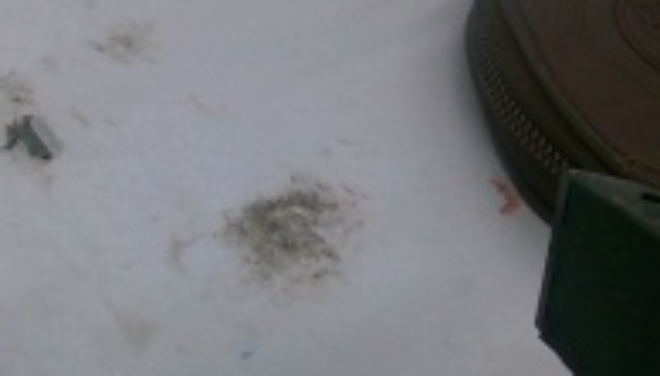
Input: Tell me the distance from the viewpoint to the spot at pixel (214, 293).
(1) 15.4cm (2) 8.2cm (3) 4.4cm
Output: (1)
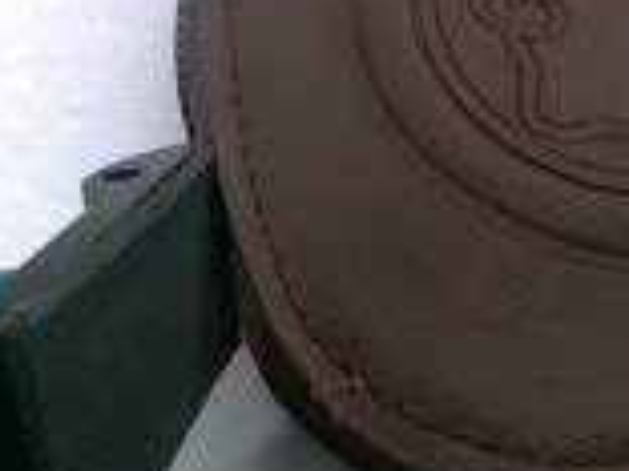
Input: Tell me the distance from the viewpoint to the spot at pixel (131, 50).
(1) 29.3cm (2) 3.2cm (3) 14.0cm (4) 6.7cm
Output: (3)
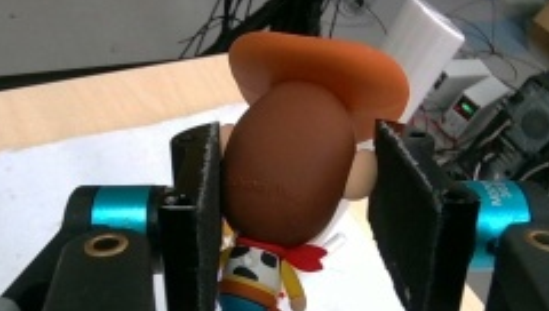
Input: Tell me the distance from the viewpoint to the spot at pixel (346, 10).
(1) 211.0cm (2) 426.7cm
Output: (1)
